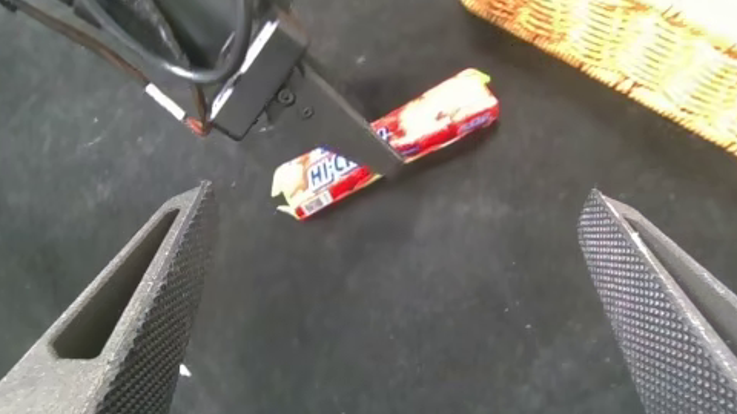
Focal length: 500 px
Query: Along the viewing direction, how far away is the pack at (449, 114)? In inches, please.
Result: 11.0 in
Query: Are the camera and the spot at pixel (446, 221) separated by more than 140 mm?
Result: Yes
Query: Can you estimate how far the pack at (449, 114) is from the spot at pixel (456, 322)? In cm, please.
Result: 11.3 cm
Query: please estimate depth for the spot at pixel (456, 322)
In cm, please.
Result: 24.9 cm
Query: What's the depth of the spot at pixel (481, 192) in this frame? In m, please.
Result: 0.275 m
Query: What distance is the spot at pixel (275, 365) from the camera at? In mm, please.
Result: 255 mm
